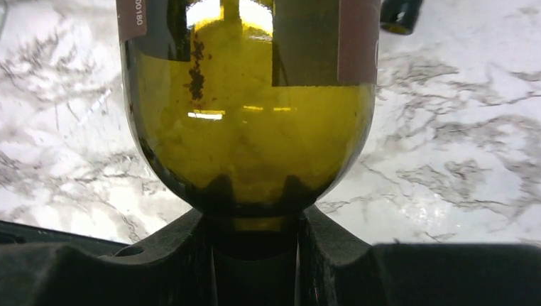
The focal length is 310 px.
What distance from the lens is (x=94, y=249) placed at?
35.7cm

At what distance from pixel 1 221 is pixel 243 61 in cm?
47.6

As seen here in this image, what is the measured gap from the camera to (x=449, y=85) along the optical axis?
0.858ft

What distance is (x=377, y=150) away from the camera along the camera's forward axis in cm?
28.0

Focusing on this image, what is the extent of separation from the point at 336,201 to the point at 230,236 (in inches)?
8.30

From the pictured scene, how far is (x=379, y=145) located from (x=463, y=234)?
10.7cm

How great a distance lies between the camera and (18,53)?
1.178 feet

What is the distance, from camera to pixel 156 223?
1.108ft

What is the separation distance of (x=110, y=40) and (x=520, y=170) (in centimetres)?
41.3

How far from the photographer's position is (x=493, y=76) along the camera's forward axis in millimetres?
254

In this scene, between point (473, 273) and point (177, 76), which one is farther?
point (177, 76)

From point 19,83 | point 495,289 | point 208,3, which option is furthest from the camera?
point 19,83

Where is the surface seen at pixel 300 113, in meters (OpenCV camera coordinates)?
(0.007, -0.009, 0.070)

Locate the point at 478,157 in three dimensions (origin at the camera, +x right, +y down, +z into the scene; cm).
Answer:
(17.9, 0.4, 26.1)

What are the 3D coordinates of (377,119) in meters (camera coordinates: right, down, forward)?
(0.096, -0.030, 0.277)

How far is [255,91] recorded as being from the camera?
0.225ft

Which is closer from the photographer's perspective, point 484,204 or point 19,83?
point 484,204

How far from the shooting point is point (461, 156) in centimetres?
26.4

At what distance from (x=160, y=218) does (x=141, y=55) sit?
29.5cm

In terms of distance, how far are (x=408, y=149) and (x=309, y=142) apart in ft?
0.757

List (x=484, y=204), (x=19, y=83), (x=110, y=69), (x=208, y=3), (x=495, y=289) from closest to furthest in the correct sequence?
(x=495, y=289)
(x=208, y=3)
(x=484, y=204)
(x=110, y=69)
(x=19, y=83)

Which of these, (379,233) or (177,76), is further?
(379,233)

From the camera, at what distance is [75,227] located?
1.190 ft
